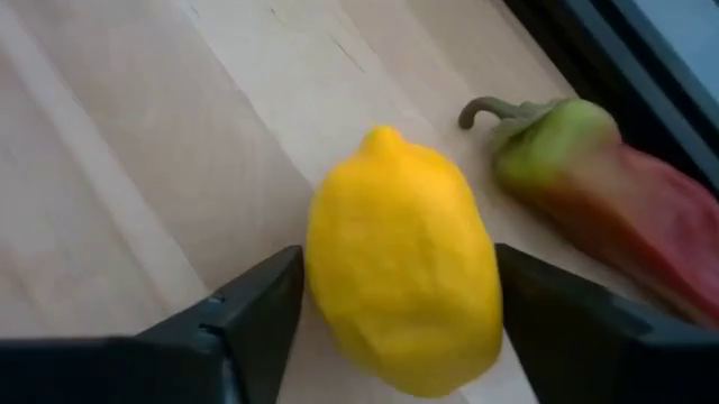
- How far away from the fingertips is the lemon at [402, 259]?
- Straight-line range from the fingertips to the lemon at [402, 259]: 1 in.
